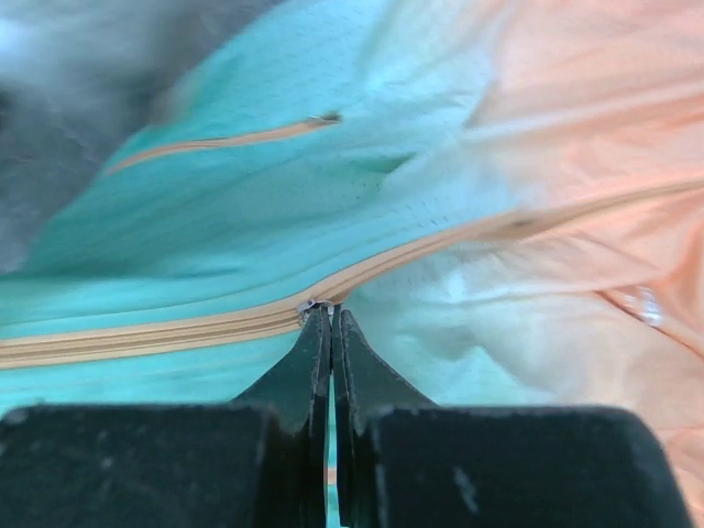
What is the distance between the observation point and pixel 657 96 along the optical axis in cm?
32.6

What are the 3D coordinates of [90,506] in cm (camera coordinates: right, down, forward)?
(-1.6, 1.5, 2.9)

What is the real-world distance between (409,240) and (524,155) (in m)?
0.095

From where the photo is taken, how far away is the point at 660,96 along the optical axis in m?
0.326

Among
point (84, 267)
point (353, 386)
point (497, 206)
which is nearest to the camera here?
point (353, 386)

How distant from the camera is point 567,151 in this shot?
1.041ft

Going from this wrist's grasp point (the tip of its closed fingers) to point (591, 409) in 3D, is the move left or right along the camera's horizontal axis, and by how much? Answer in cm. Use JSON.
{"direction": "right", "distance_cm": 2.3}

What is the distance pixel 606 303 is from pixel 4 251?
38.1 centimetres

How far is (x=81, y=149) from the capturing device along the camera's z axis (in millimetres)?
293

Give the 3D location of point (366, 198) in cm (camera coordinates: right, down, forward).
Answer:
(0.9, -4.2, 30.6)

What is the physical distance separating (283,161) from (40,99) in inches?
6.23

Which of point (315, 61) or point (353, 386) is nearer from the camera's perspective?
point (353, 386)

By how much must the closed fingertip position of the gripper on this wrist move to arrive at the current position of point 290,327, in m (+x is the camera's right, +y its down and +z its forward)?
(-0.031, 0.020, 0.132)

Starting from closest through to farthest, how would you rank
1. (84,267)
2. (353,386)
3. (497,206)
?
(353,386)
(84,267)
(497,206)

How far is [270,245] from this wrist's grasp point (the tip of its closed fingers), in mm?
154

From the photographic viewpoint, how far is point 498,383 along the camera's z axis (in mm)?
297

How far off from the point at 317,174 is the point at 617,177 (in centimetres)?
20.3

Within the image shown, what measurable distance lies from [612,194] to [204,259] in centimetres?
27.3

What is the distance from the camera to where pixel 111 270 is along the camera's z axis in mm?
283

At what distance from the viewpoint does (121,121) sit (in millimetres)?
297

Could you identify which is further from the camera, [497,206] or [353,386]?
[497,206]

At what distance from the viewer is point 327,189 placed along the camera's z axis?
11.93 inches

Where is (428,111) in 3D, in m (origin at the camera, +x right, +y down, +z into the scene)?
(0.049, -0.097, 0.305)

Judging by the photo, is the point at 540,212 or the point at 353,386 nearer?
the point at 353,386

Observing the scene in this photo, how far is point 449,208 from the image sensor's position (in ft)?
1.012

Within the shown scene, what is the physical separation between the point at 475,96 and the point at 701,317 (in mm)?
209

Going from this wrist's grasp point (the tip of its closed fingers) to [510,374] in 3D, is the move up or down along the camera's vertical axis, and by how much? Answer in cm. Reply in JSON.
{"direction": "down", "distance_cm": 5.2}
